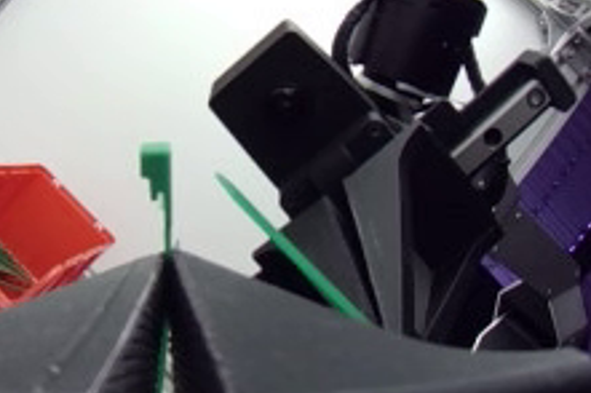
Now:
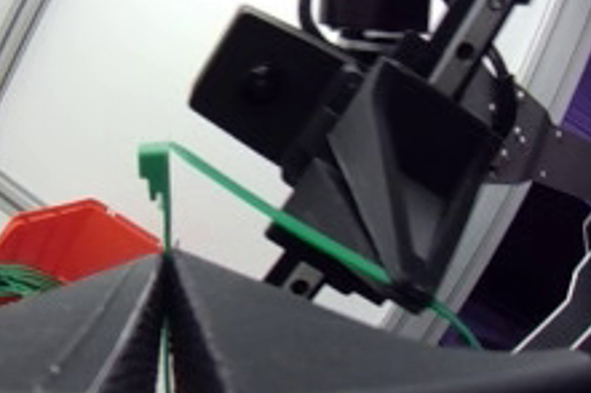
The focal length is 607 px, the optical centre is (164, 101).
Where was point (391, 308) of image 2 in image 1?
hidden
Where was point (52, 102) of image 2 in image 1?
[21, 61]
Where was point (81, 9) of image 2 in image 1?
out of view
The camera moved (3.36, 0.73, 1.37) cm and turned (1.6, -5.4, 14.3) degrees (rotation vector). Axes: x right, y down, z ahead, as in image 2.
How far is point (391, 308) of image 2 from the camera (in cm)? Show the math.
Match in image 1: hidden, so can't triangulate
Estimated depth ≈ 71.2 cm
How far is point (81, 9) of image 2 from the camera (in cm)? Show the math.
Match in image 1: out of view, so can't triangulate
Estimated depth ≈ 93.9 cm
